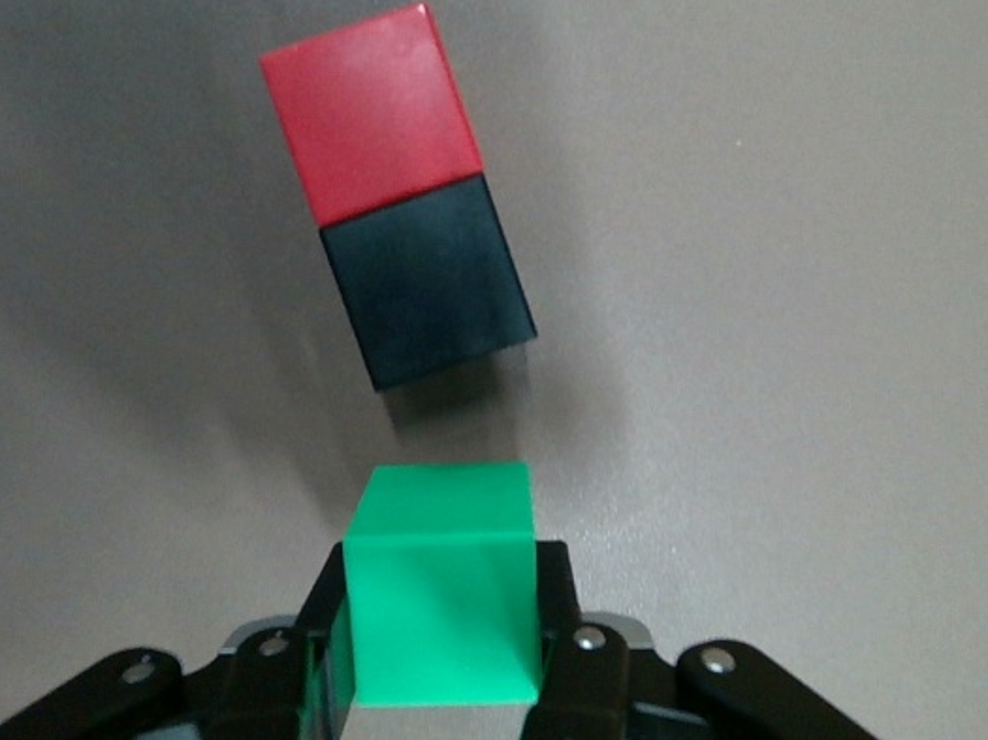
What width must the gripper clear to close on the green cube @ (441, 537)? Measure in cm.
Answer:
3.4 cm or so.
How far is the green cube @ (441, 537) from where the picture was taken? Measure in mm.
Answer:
132 mm from the camera.
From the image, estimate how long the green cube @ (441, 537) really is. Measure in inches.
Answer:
It's 2.0 in long.
